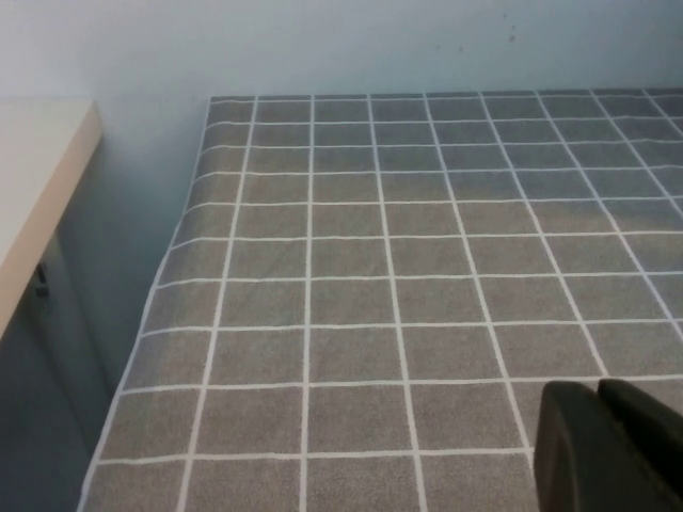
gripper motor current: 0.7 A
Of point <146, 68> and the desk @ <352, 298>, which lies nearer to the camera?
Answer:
desk @ <352, 298>
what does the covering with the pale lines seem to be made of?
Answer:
it looks like it's made of fabric, like a tablecloth.
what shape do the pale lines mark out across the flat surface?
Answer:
a grid of squares
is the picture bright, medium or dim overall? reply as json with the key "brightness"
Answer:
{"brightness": "dim"}
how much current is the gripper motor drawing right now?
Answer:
the gripper motor is drawing 0.7 A.
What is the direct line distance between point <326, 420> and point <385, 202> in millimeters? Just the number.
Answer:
191
